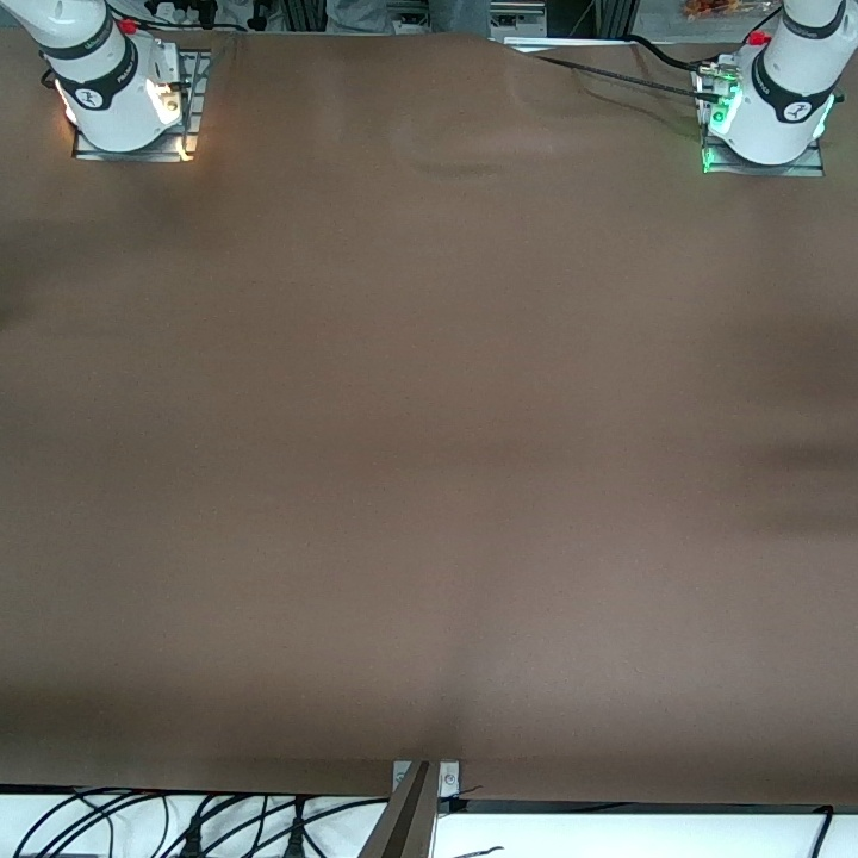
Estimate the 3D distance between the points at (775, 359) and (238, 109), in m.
0.940
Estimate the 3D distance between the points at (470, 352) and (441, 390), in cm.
7.4
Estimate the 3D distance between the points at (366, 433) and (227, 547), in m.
0.246
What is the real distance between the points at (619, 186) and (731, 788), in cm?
87.4
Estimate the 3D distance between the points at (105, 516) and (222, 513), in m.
0.159
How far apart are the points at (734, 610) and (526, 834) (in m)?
0.389
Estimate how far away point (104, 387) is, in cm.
112.5
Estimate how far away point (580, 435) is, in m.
1.101
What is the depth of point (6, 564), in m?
1.044
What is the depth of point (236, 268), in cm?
118.8
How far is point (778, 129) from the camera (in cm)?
118.4
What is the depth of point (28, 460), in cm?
108.9
